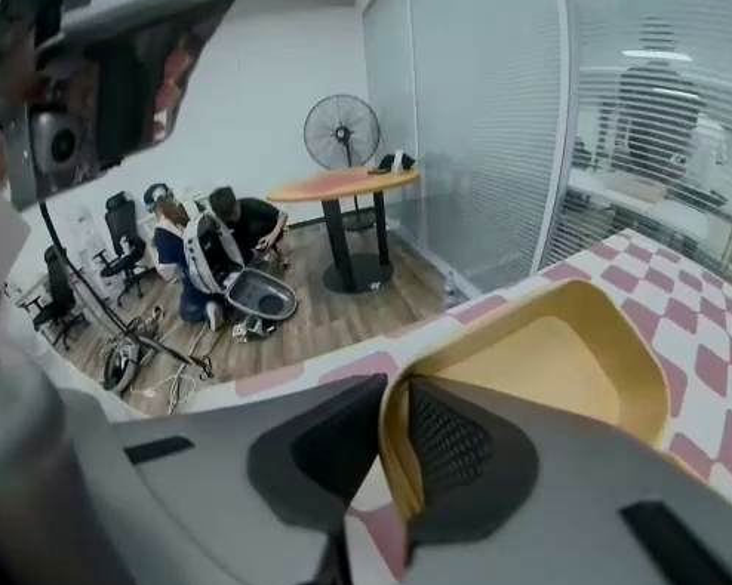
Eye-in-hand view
Prompt: I'd like the distance from the camera to the point at (285, 273). Use a full sentence.
Response: As far as I can tell, the point at (285, 273) is 1.91 m from the camera.

Prompt: depth of the point at (411, 305)
Use a full sentence.
Response: The point at (411, 305) is at a depth of 1.38 m.

Prompt: Estimate how far from the lens the point at (331, 296) is. Use a full sentence.
Response: The range from the camera to the point at (331, 296) is 1.57 m.

Prompt: Estimate the true distance between the point at (285, 273) and the point at (411, 305). Use a full sentence.
Response: In the real scene, the point at (285, 273) and the point at (411, 305) are separated by 1.14 m, point to point.

Prompt: quick check: the point at (488, 79) or the point at (282, 356) closer to cam? Use a full sentence.
Response: In the depth comparison of the point at (488, 79) and the point at (282, 356), the closer one is the point at (488, 79).

Prompt: From the camera's point of view, is the point at (280, 293) or the point at (516, 283) farther away? Use a full sentence.
Response: As for the point at (516, 283) and the point at (280, 293), the farther away is the point at (280, 293).

